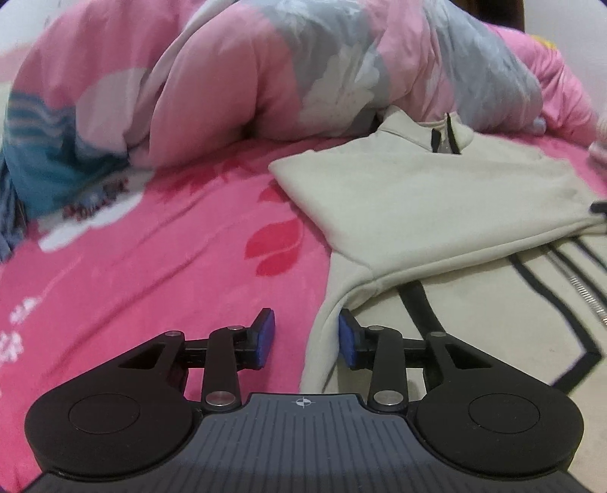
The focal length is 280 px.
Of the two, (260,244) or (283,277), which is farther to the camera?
(260,244)

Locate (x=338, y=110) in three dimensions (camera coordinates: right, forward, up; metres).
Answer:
(0.045, 0.338, 0.183)

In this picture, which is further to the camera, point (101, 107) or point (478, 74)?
point (478, 74)

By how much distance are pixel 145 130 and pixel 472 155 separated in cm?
43.4

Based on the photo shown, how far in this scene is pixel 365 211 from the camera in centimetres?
22.5

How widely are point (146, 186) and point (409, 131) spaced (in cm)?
37.3

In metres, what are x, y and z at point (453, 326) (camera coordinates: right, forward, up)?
(0.086, 0.145, -0.044)

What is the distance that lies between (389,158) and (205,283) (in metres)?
0.231

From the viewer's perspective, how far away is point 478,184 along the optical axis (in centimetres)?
25.1

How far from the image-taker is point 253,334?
0.103 metres

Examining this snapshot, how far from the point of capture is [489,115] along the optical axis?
39.1 centimetres

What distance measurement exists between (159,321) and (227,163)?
0.814ft

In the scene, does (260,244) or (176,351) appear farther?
(260,244)

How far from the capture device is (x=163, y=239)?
24.7 centimetres

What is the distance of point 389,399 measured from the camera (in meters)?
0.060

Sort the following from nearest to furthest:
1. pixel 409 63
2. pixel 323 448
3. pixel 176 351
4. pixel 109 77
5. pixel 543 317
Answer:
pixel 323 448, pixel 176 351, pixel 543 317, pixel 109 77, pixel 409 63

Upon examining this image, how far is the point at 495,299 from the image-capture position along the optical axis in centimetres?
15.4

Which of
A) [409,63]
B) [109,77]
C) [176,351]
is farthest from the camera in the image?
[409,63]

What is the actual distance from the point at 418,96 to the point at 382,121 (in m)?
0.083

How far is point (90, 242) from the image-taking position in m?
0.260

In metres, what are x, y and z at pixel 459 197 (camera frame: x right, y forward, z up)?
(0.145, 0.234, 0.049)

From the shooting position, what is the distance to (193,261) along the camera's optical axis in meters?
0.217

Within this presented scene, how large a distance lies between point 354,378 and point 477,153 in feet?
1.168
